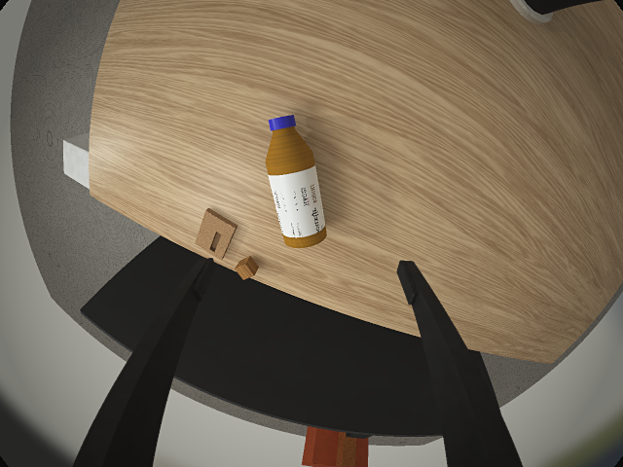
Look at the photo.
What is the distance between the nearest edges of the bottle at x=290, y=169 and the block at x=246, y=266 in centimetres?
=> about 8.4 centimeters
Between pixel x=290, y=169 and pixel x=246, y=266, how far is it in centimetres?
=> about 17.9 centimeters
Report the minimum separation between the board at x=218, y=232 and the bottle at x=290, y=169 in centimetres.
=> about 8.1 centimeters
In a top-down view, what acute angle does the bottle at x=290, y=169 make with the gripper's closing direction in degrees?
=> about 80 degrees
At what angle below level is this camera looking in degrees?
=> about 62 degrees
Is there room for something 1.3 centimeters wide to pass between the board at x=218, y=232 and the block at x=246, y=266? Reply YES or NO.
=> YES
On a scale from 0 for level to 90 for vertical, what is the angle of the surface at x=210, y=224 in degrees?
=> about 0 degrees
